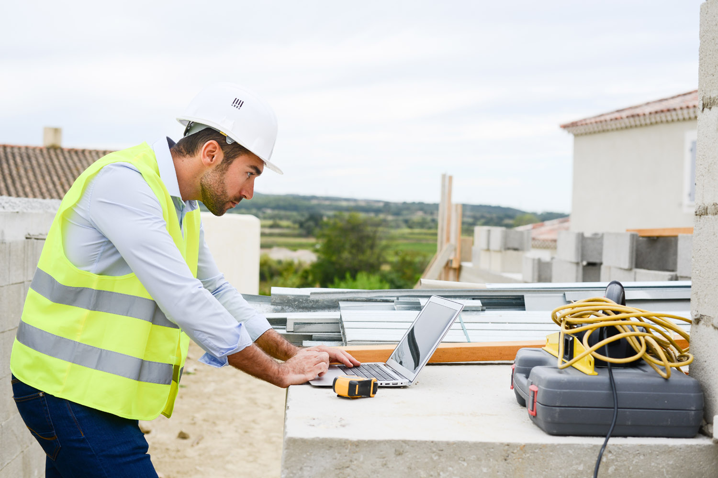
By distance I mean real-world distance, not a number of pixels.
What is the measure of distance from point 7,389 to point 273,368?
7.95 ft

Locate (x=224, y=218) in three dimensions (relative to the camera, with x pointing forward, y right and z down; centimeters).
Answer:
(1675, -397, -62)

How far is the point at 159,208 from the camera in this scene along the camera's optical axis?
2.02 metres

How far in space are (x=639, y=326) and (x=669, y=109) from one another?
1614cm

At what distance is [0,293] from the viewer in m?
3.50

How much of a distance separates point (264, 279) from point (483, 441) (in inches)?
1834

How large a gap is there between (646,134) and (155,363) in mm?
17923

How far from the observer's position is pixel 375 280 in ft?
114

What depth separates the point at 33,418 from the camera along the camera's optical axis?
205 cm

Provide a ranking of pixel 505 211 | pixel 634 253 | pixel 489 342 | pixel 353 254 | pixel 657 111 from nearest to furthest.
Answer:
pixel 489 342, pixel 634 253, pixel 657 111, pixel 505 211, pixel 353 254

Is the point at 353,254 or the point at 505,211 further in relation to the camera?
the point at 353,254

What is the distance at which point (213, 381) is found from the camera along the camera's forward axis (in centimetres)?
1016

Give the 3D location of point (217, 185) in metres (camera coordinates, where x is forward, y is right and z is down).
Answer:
(2.34, -0.58, -0.22)

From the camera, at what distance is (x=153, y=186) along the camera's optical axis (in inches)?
80.7

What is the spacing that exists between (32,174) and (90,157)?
2.82 metres

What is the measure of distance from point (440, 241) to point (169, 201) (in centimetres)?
1586

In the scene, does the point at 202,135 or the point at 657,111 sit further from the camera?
the point at 657,111

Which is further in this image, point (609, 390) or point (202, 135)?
point (202, 135)

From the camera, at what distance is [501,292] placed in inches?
149

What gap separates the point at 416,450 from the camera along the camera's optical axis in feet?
5.61

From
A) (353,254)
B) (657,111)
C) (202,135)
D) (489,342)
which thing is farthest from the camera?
(353,254)

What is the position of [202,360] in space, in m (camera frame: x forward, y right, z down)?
(2.05, -0.57, 0.44)

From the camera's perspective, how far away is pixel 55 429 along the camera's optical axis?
6.56 feet
